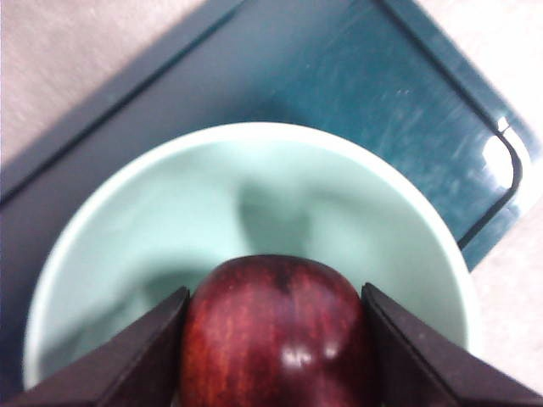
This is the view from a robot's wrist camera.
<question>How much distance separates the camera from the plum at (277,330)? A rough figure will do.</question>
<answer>4 inches</answer>
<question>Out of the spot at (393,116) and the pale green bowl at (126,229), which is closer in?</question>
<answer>The pale green bowl at (126,229)</answer>
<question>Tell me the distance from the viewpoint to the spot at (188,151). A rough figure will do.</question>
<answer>5 inches</answer>
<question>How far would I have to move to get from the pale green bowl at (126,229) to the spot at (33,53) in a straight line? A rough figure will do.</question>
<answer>4 inches</answer>
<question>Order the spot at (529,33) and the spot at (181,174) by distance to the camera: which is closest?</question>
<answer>The spot at (181,174)</answer>
